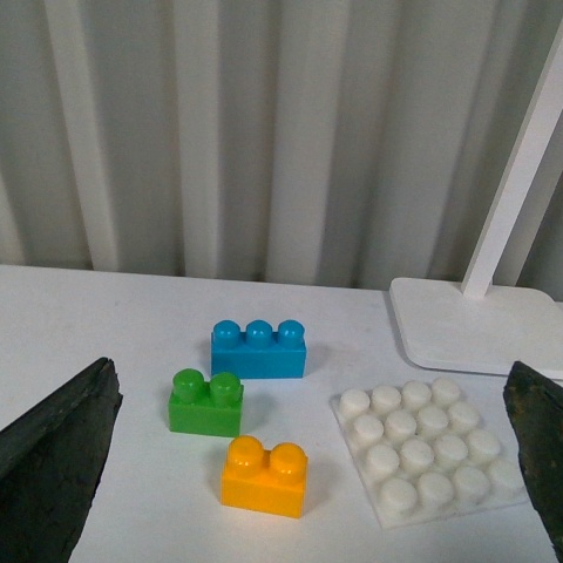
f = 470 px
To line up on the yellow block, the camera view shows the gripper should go down.
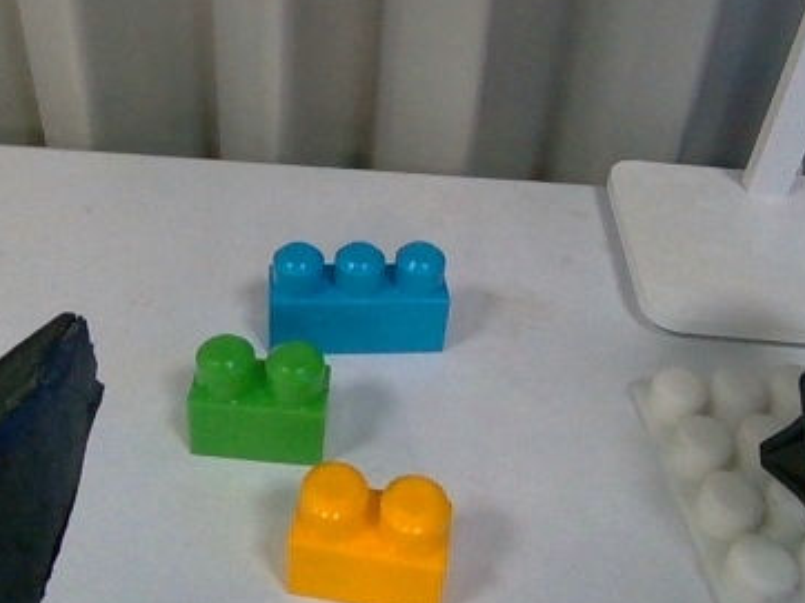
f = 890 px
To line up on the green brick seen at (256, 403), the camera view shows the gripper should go down.
